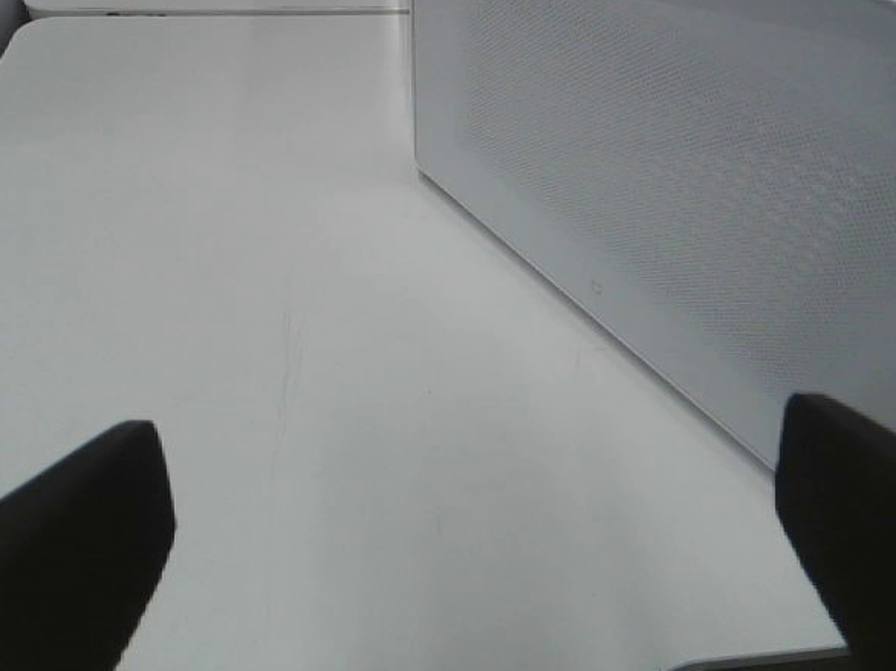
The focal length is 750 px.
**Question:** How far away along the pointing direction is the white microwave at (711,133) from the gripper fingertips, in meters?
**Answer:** 0.227 meters

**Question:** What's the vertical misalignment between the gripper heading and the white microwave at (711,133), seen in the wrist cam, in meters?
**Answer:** 0.014 meters up

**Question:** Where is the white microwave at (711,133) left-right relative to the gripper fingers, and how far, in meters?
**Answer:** 0.105 meters to the right

